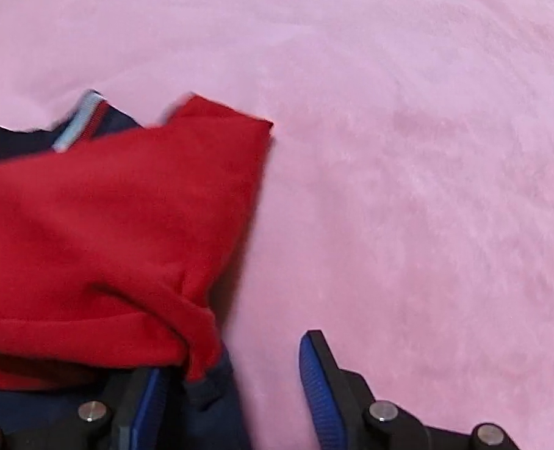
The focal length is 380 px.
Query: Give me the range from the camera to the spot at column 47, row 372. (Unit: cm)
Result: 11.0 cm
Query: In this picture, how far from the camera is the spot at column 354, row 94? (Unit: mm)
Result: 190 mm
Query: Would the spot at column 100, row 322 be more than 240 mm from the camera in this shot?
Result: No
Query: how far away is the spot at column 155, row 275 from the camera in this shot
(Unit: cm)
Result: 11.3 cm
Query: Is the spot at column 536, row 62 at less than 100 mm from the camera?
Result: No
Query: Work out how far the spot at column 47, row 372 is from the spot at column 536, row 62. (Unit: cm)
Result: 32.9 cm
